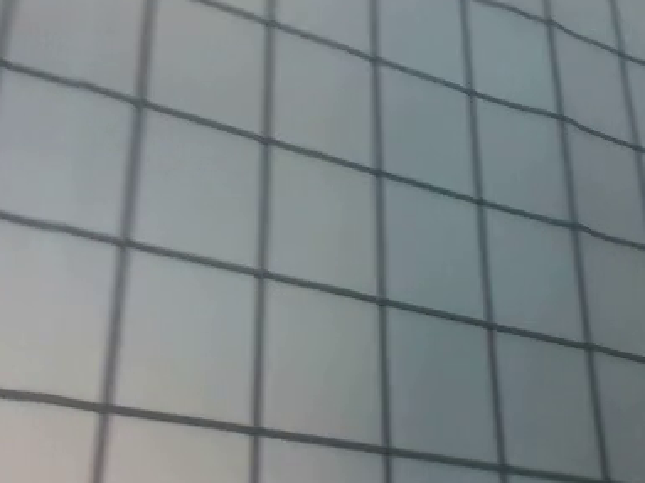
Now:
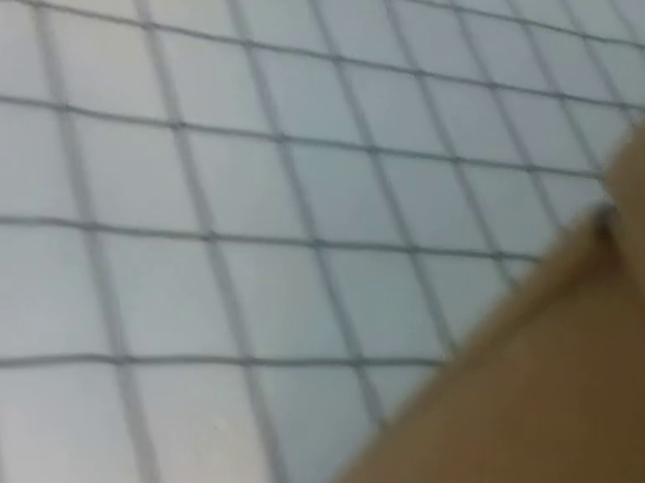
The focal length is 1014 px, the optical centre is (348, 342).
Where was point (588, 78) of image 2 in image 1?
out of view
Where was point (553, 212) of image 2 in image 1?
out of view
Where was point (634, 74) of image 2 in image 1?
out of view
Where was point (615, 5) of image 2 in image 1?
out of view
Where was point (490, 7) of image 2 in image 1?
out of view
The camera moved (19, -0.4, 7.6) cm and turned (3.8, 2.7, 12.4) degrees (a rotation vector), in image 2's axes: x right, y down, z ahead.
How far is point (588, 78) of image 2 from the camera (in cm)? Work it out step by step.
Same point in image 1: out of view, so can't triangulate
Estimated depth ≈ 52.2 cm
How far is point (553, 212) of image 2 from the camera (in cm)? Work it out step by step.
Same point in image 1: out of view, so can't triangulate
Estimated depth ≈ 44.4 cm
